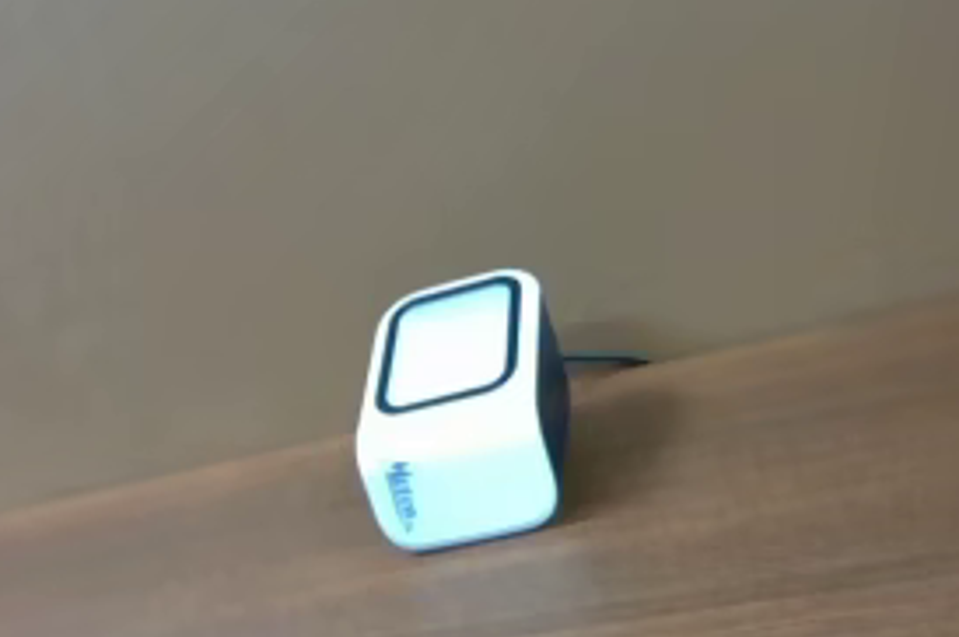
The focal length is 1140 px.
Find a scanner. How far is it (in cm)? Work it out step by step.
Location: (463, 418)
Edges: (402, 546), (538, 286)
Apparent size = √((538 − 402)² + (546 − 286)²) = 293 px
Physical size ≈ 14.0 cm
Depth = focal length × physical size ÷ apparent size = 1140 × 14.0 ÷ 293 = 54.5 cm
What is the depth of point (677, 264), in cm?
61.4
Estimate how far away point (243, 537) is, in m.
0.611
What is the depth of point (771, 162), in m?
0.581
